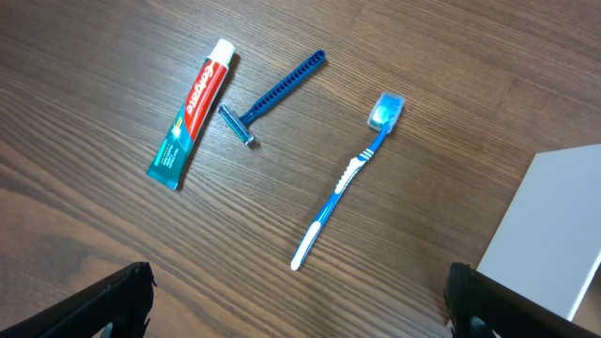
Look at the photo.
1. From this vantage point, how far off is the toothpaste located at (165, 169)? I need it in cm. Roughly is fine.
28 centimeters.
2. The toothpaste on the left side of the tool? (Y/N)
Y.
